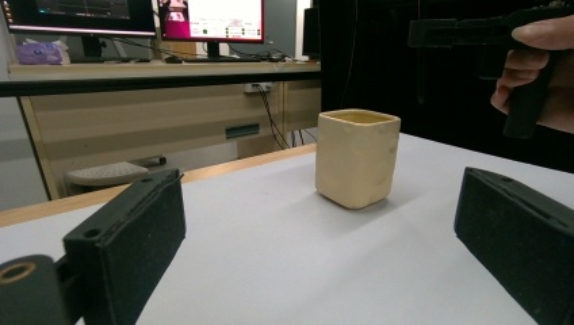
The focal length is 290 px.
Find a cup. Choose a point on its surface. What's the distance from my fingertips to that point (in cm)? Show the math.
Where the fingertips would meet: at (312, 181), depth ≈ 11.4 cm
Cup: at (359, 159), depth ≈ 33.3 cm
Forward = object depth − fingertip depth = 33.3 − 11.4 = 21.9 cm
Right of the fingertips ≈ 7.2 cm
Down from the fingertips ≈ -1.1 cm
Straight-line distance = √(forward² + right² + down²) = √(21.9² + 7.2² + (-1.1)²) = 23.1 cm
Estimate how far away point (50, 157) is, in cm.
116.8
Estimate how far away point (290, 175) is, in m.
0.469
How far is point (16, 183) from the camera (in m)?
1.107
